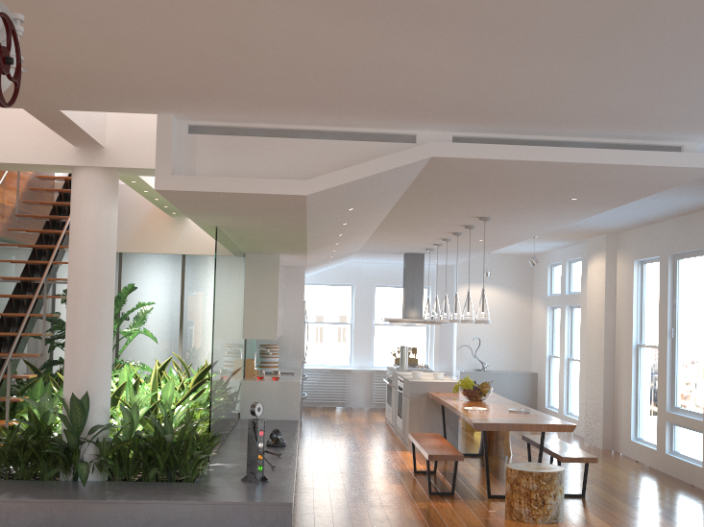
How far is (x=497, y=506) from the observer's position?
7109 millimetres

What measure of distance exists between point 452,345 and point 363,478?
22.2ft

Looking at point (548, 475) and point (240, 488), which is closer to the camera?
point (240, 488)

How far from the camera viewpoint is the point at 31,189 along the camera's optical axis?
9123 mm

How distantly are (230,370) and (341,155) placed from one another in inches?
153

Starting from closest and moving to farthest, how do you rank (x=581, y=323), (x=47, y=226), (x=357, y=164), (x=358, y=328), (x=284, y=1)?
1. (x=284, y=1)
2. (x=357, y=164)
3. (x=47, y=226)
4. (x=581, y=323)
5. (x=358, y=328)

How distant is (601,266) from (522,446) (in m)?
2.50

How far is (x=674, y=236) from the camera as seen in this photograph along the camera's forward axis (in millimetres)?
8946

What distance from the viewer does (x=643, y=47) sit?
3.53 meters

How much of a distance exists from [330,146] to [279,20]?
183cm

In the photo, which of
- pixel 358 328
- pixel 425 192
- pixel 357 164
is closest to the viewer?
pixel 357 164

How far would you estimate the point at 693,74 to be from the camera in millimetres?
3873

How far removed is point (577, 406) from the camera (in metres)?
12.2

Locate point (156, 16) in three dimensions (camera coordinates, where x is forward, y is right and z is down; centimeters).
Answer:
(336, -76, -96)

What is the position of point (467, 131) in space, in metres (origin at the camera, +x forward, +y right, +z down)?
(5.20, 0.70, -0.80)

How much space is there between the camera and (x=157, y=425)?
6.08 metres

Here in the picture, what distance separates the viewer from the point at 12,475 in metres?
6.16

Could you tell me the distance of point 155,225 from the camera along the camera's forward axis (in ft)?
33.9

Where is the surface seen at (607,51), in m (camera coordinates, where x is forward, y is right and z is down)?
(3.59, 1.08, -0.89)

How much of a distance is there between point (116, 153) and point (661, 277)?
602 cm

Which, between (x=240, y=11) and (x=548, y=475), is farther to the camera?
(x=548, y=475)

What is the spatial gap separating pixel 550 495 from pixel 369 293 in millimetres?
8601

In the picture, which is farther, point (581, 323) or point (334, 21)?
point (581, 323)
